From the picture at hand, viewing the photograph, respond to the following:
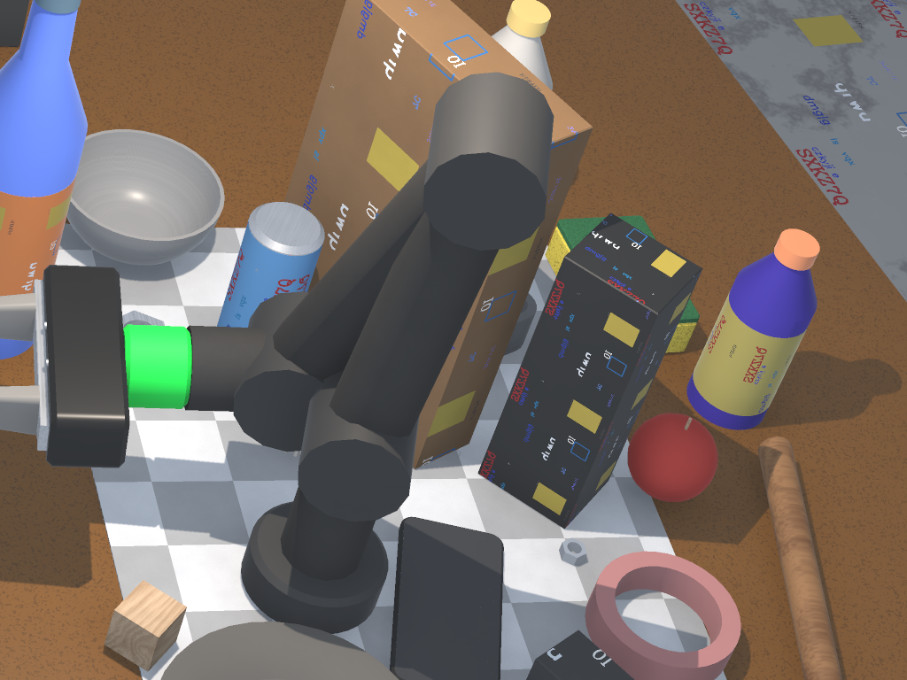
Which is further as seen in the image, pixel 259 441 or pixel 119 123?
pixel 119 123

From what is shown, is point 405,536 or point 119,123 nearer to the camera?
point 405,536

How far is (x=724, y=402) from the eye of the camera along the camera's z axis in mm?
2109

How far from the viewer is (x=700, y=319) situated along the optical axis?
7.246 feet

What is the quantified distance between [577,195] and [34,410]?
0.637 m

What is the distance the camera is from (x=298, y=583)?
184.3 centimetres

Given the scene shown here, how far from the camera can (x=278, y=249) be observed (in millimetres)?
1927

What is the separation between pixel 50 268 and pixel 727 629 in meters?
0.513

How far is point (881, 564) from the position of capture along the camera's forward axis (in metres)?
2.062

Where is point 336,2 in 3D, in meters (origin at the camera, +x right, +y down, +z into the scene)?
(-0.097, -0.281, 2.381)

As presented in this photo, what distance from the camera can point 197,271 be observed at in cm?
208.9

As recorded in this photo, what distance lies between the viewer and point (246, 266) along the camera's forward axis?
194.9 cm

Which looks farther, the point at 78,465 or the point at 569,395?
the point at 569,395

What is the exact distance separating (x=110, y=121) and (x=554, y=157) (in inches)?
19.12

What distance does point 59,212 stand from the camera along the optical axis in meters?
1.900

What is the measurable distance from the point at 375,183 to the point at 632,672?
0.370 m

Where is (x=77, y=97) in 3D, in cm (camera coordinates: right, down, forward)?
(-24.4, -15.7, 185.9)

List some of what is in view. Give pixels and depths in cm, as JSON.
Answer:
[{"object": "nut", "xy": [573, 547], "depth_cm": 198.2}]
